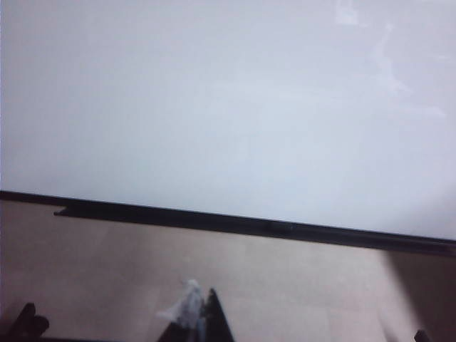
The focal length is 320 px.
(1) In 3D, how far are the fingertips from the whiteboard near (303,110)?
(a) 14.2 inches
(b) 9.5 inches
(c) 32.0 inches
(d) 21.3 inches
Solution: (a)
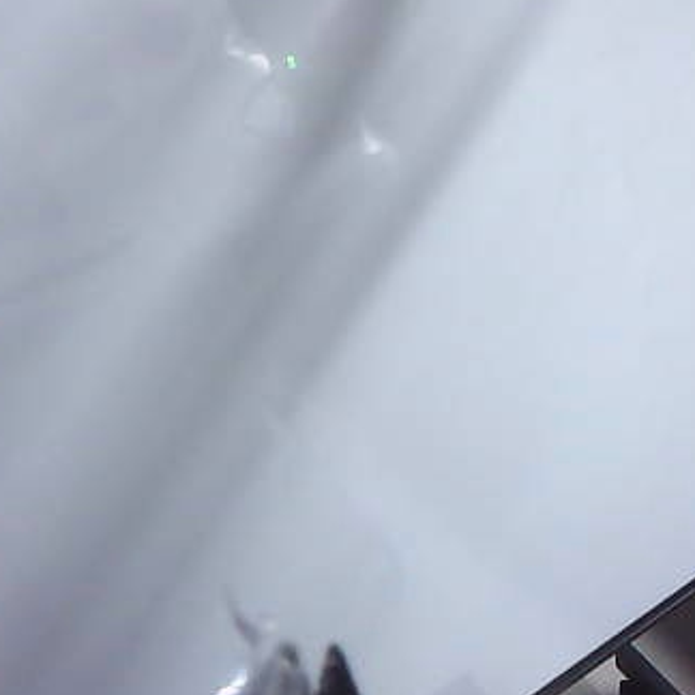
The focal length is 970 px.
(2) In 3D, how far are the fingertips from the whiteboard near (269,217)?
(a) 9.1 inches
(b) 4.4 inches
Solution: (a)
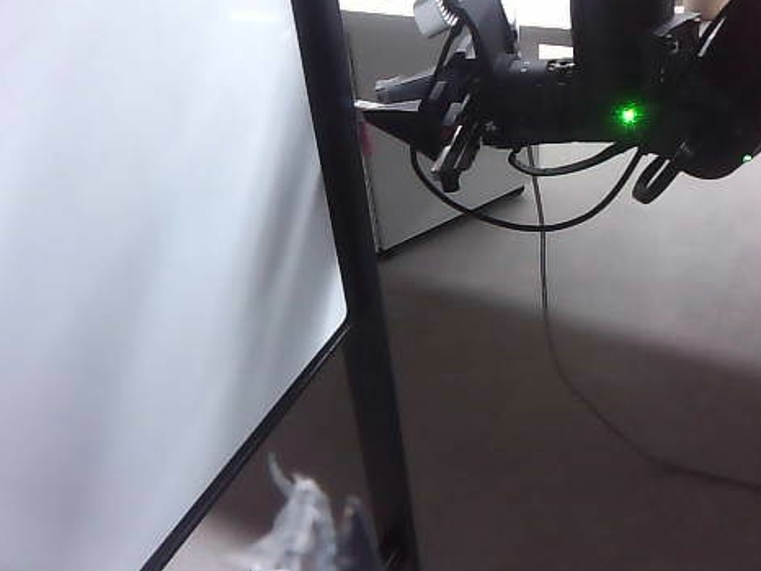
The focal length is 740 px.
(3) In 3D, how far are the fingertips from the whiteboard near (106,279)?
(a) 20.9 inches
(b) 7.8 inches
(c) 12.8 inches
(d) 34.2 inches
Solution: (c)
